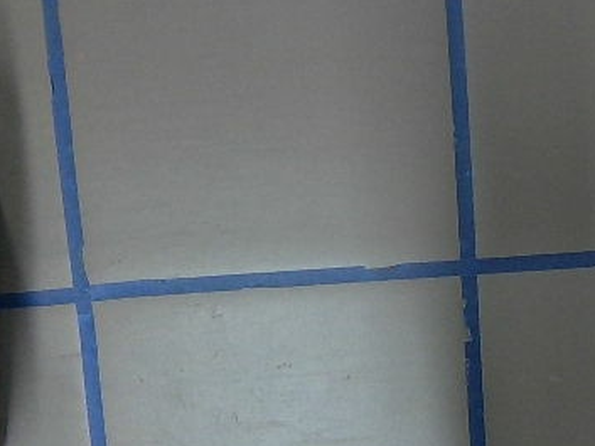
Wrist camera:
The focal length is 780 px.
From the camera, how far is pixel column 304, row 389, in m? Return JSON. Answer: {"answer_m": 0.488}
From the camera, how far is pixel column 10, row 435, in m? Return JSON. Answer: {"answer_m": 0.514}
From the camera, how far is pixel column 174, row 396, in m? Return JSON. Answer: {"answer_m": 0.500}
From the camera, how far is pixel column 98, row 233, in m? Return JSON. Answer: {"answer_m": 0.503}
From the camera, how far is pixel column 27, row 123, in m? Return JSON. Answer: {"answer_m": 0.507}
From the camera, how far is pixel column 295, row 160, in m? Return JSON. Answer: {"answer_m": 0.486}
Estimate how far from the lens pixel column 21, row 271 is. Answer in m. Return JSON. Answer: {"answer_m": 0.511}
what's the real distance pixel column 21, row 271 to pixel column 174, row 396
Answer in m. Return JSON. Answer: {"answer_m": 0.123}
